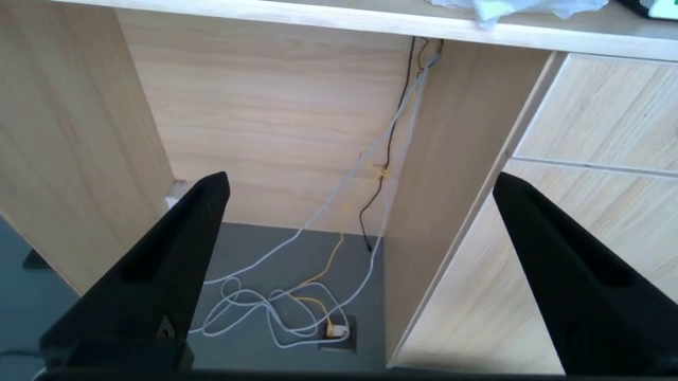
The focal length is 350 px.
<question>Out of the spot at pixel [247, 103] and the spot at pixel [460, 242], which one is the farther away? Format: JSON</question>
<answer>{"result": "spot at pixel [247, 103]"}</answer>
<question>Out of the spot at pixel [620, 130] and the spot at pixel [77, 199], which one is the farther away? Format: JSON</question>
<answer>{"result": "spot at pixel [77, 199]"}</answer>
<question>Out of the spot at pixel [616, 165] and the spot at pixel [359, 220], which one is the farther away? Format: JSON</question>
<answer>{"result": "spot at pixel [359, 220]"}</answer>
